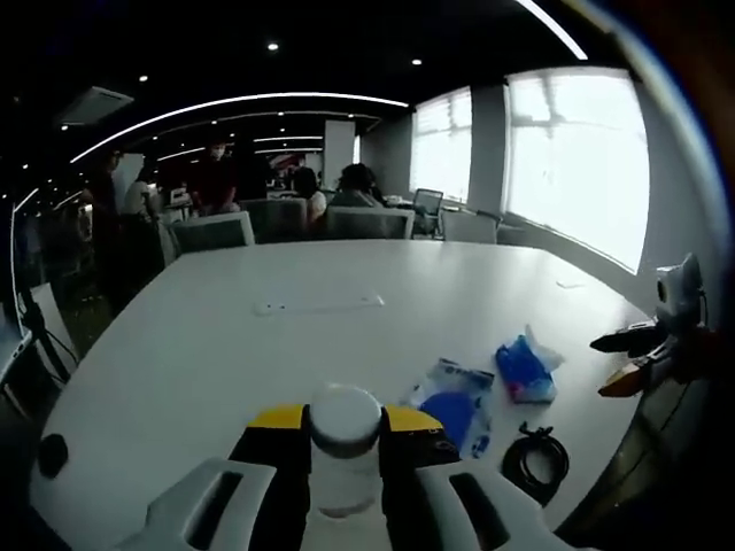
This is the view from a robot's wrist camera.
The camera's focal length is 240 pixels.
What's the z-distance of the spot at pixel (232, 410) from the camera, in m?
0.297
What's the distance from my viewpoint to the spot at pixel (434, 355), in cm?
41.9
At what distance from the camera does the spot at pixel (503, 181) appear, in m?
2.284
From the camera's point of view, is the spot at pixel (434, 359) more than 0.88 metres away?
Nope
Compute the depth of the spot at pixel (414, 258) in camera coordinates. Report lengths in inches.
35.0
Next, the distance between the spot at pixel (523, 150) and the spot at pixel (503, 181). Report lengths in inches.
19.2
